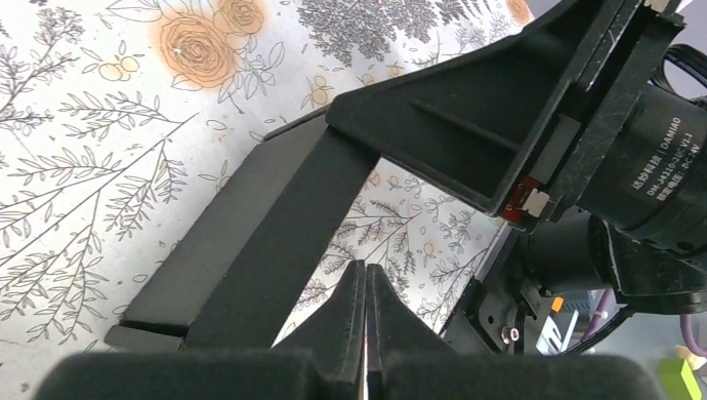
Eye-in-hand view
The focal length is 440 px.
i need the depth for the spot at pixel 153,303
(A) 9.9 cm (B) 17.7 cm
(B)
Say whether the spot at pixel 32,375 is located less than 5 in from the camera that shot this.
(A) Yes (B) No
(B)
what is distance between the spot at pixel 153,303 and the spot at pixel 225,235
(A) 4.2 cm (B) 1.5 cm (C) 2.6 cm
(A)
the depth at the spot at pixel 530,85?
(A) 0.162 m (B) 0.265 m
(A)
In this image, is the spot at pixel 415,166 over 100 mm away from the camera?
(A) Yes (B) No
(A)
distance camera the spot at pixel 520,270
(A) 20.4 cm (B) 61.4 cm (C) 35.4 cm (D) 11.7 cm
(C)
